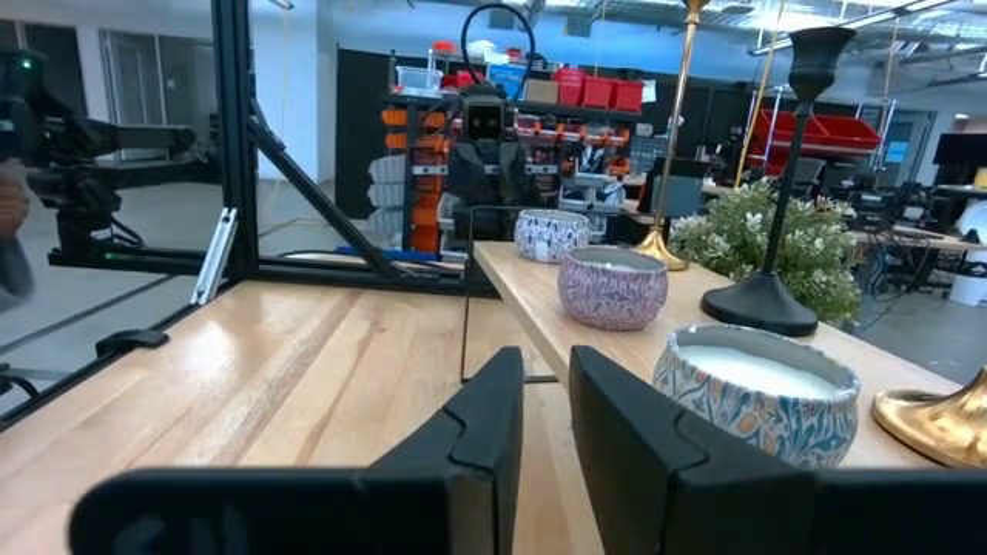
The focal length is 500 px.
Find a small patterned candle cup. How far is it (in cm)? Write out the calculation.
Position in the image: (611, 278)
Endpoints: (559, 289), (666, 289)
Apparent size = 666 - 559 = 107 px
True size ≈ 6.0 cm
Depth = focal length × true size / apparent size = 500 × 6.0 / 107 = 28.0 cm
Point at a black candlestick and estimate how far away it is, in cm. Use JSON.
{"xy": [756, 302], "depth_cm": 30.7}
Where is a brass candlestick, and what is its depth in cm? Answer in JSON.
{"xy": [936, 423], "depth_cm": 19.5}
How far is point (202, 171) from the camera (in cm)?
73.1
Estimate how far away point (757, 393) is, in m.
0.143
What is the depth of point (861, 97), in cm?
383.2
